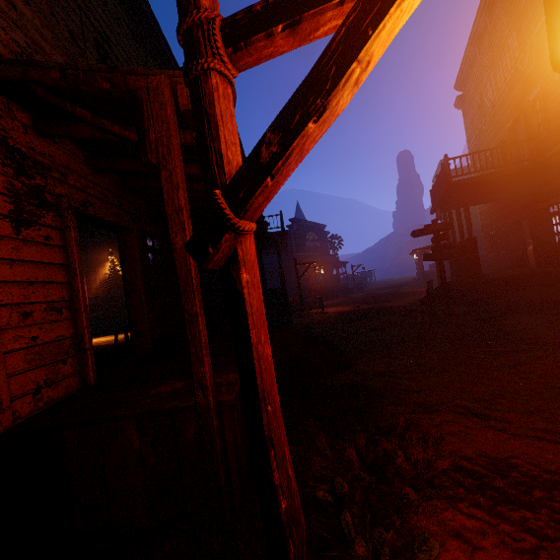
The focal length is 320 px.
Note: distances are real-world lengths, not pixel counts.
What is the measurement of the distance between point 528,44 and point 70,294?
621 inches

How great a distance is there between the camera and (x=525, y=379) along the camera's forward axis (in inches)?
182

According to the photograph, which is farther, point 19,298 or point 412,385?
point 412,385

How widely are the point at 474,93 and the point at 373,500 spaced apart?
21.9 meters

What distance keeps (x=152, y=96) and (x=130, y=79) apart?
8.6 inches

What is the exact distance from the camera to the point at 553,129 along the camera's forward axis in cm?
1023

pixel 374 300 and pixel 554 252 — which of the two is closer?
pixel 554 252

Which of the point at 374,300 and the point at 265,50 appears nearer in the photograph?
the point at 265,50

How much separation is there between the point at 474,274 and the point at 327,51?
1317 centimetres

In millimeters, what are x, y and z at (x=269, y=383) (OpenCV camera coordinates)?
(-46, 461, 1420)

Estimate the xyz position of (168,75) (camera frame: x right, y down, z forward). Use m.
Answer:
(-0.96, -1.76, 2.71)

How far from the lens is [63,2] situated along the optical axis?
15.0ft

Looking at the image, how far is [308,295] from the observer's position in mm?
27157

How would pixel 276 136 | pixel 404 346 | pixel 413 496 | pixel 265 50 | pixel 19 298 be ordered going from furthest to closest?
pixel 404 346
pixel 19 298
pixel 413 496
pixel 265 50
pixel 276 136

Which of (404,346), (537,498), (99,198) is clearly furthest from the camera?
(404,346)

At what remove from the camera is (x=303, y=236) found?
35.7 metres

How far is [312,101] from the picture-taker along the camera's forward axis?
112cm

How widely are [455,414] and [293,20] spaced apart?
430 centimetres

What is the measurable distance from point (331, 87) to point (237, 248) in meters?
0.71

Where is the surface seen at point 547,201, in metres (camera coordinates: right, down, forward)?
(9.80, -2.88, 11.39)

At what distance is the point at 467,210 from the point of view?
12.1 metres

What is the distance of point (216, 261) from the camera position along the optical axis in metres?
1.33

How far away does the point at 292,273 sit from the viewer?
33.8 meters
